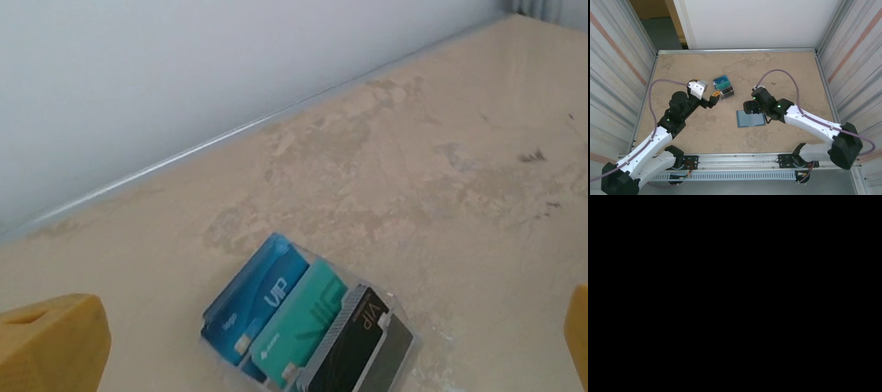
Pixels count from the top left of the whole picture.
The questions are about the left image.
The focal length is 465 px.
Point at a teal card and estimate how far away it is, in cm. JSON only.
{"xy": [300, 325], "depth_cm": 32.0}
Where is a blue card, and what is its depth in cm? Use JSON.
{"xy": [251, 298], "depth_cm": 32.5}
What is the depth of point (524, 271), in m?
0.393
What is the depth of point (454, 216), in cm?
45.3
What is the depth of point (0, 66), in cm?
51.1
